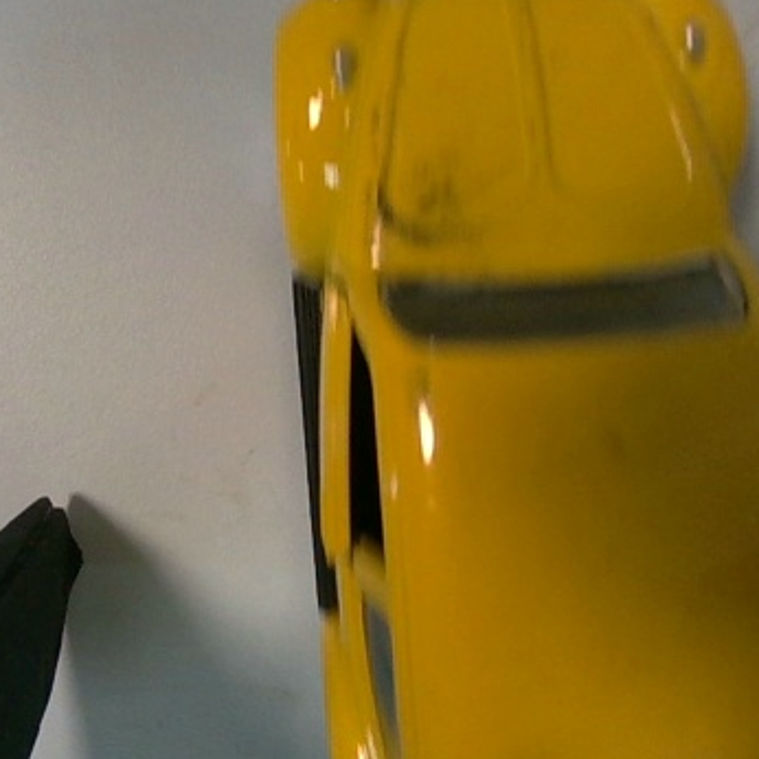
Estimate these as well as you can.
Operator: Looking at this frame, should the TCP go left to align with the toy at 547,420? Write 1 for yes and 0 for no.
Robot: 0
